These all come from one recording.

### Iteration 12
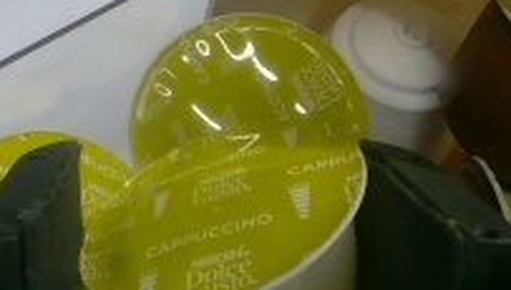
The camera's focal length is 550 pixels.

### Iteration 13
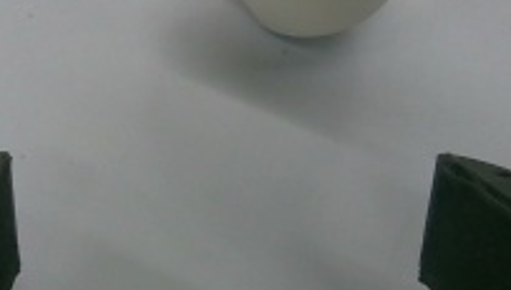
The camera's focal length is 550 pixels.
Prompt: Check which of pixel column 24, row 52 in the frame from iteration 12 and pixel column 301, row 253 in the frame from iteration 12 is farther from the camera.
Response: pixel column 24, row 52 in the frame from iteration 12

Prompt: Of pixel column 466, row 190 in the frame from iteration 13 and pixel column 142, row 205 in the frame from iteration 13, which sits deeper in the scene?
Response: pixel column 142, row 205 in the frame from iteration 13

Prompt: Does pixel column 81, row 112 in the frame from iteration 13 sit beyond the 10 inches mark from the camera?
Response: nope

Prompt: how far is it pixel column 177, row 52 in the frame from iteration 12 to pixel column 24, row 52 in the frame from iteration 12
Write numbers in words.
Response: eight inches

